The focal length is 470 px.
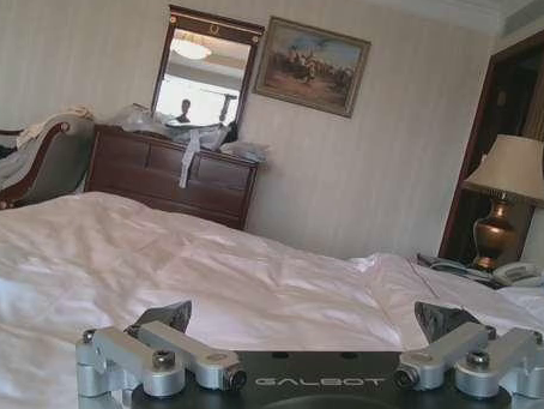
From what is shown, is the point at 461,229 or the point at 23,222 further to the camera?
the point at 461,229

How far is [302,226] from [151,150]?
1352 millimetres

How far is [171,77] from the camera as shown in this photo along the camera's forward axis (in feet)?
12.256

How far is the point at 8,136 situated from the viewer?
12.243 ft

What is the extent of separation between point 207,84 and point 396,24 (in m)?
1.577

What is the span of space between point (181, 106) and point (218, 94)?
311 mm

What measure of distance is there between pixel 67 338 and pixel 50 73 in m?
3.682

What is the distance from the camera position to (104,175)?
3346mm

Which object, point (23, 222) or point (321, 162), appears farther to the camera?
point (321, 162)

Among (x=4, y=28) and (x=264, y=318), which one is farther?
(x=4, y=28)

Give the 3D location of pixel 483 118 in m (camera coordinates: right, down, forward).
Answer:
(1.667, -0.681, 3.642)

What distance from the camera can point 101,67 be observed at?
3.773 m

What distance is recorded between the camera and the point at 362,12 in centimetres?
370.2

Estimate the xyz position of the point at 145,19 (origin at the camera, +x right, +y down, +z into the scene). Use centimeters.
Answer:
(-100.6, -147.3, 373.2)

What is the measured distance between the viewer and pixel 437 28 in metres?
3.703

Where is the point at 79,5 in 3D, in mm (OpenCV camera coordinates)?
(-1533, -1589, 3733)

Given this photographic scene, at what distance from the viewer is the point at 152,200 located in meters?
3.351

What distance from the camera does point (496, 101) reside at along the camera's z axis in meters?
3.616

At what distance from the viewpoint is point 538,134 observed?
8.867 feet

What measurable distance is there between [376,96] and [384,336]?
3.088 metres

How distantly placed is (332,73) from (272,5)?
72.1 centimetres
